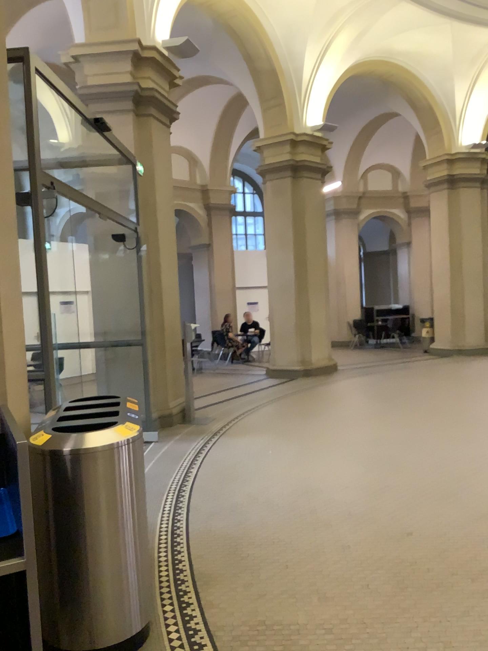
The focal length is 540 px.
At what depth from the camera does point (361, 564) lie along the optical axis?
3.13 meters

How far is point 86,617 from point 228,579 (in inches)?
36.5

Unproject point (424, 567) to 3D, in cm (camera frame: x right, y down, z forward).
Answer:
(101, 137, 308)

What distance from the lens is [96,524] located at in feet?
7.68

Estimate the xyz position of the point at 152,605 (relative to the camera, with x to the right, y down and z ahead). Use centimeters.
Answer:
(-43, 131, 254)

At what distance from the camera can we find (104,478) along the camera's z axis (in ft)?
7.76

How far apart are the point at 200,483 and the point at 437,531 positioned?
6.44 ft

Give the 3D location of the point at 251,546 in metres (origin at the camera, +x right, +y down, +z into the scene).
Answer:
(0.04, 1.40, 3.42)

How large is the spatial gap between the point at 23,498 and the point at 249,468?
3.45m

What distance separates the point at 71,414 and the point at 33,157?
145 cm

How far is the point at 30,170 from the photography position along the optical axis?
10.0 ft

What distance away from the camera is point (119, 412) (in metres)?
3.11

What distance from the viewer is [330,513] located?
3875 mm

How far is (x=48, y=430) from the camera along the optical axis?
2.65 m

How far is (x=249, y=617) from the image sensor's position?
2.67 m

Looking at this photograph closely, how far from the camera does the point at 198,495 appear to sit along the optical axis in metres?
4.35
